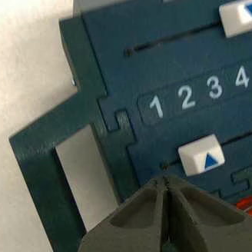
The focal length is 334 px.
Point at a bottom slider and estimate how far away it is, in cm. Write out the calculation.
Location: (202, 154)
Edge pixels: (182, 163), (221, 148)
Span in pixels = sqrt((221 - 182)^2 + (163 - 148)^2) = 42 px
Actual span: about 1.9 cm
Distance = focal length * actual span / span in pixels = 334 * 1.9 / 42 = 15.1 cm
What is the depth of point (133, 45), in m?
0.151
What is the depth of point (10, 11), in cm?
21.8
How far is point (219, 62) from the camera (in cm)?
16.1
